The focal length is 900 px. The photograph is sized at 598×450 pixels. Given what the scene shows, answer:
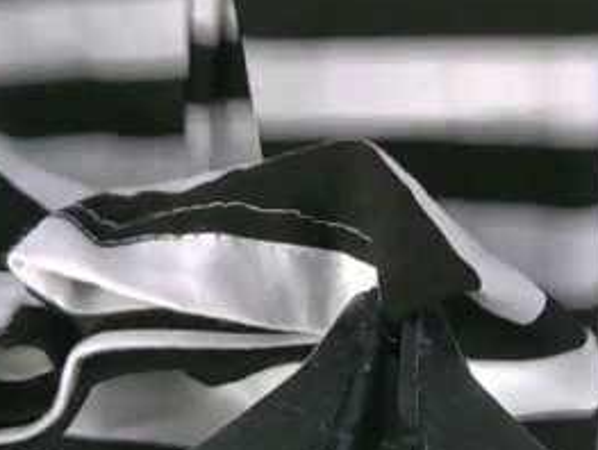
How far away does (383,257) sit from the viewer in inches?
5.52

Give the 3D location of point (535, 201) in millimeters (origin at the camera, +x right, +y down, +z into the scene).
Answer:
(56, -6, 206)

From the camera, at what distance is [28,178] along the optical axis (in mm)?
179

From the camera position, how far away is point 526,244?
8.28 inches

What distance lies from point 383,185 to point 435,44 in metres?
0.072

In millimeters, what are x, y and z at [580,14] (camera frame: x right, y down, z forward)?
(62, -47, 190)

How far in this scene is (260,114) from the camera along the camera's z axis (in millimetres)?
226

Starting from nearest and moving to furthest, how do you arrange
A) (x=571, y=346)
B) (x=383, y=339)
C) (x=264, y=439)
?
1. (x=264, y=439)
2. (x=383, y=339)
3. (x=571, y=346)

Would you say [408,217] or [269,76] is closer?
[408,217]

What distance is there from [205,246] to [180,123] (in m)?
0.082

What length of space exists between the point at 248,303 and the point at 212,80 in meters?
0.088

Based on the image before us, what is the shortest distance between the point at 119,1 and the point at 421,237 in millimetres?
126

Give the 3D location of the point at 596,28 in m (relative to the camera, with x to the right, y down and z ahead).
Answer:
(0.066, -0.044, 0.190)

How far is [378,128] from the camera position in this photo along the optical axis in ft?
0.708

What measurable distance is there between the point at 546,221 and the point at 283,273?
0.264ft

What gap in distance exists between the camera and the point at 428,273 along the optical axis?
0.137 meters

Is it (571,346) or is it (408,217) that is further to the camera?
(571,346)

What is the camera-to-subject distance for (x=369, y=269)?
0.483 feet

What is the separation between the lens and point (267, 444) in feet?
0.283

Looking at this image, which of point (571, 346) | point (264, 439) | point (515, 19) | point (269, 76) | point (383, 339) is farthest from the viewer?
point (269, 76)

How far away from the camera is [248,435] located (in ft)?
0.294

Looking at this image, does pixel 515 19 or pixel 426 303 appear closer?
pixel 426 303

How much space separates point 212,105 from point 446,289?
11.1 cm
